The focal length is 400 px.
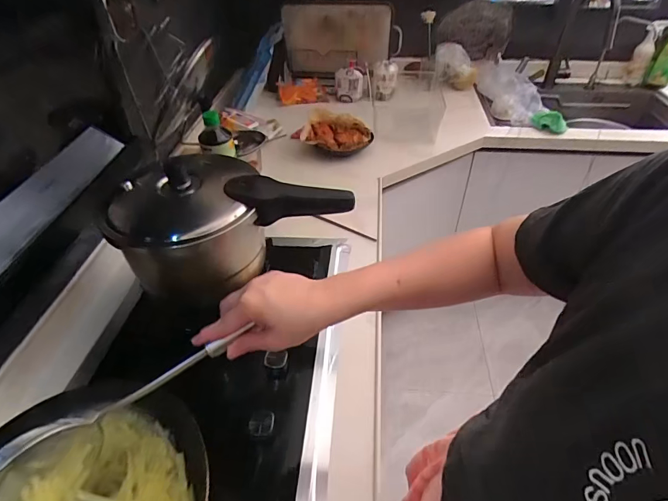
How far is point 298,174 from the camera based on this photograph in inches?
45.84

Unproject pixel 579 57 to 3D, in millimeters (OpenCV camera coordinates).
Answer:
(1003, -788, 1606)

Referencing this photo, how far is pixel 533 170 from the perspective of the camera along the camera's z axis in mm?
1398

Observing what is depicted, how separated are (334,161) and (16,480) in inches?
38.62

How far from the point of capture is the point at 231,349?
0.428 meters

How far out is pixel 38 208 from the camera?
0.722m

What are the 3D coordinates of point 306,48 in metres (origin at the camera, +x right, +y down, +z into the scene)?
(-0.102, -0.745, 1.461)

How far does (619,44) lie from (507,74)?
39.4cm

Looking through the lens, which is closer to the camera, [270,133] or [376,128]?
[270,133]

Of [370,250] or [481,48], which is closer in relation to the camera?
[370,250]

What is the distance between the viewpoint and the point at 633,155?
1325mm

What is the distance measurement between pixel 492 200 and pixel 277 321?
1305 mm

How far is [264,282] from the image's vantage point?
0.415m

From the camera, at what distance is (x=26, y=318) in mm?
734

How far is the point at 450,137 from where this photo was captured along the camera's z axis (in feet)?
4.276

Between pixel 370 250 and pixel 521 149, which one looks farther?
pixel 521 149

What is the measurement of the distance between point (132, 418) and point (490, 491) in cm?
43.4

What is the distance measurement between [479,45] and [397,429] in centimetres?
143.9

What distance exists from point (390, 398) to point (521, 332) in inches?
23.33

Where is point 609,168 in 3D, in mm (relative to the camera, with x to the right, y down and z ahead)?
(957, -286, 1368)

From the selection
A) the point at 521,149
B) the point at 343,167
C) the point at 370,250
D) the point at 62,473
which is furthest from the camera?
the point at 521,149

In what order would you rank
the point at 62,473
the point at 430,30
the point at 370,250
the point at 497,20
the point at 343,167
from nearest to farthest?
the point at 62,473
the point at 370,250
the point at 343,167
the point at 497,20
the point at 430,30

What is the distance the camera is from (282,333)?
1.316 feet
